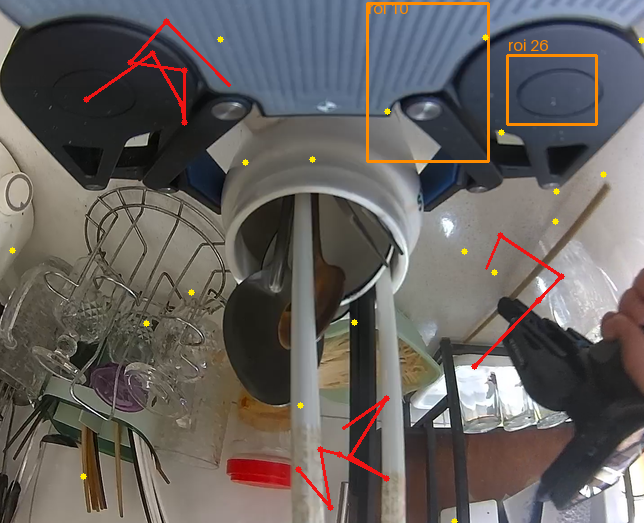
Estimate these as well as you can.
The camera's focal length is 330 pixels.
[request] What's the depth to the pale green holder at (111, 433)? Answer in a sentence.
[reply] I'd estimate 30.3 centimeters.
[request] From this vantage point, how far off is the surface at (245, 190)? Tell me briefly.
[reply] Roughly 9.8 centimeters from the viewpoint.
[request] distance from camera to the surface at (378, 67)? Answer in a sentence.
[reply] That's 4.9 centimeters.
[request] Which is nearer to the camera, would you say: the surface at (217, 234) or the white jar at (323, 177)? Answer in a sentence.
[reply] The white jar at (323, 177) is nearer.
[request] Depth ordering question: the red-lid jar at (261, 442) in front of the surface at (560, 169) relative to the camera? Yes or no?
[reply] no
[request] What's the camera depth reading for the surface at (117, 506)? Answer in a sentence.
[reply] That's 28.4 centimeters.
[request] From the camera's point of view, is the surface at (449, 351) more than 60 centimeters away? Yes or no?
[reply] no
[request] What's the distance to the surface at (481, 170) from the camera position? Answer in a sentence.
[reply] Its depth is about 7.7 centimeters.
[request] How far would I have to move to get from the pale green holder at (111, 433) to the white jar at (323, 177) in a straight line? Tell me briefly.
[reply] Around 40.5 centimeters.
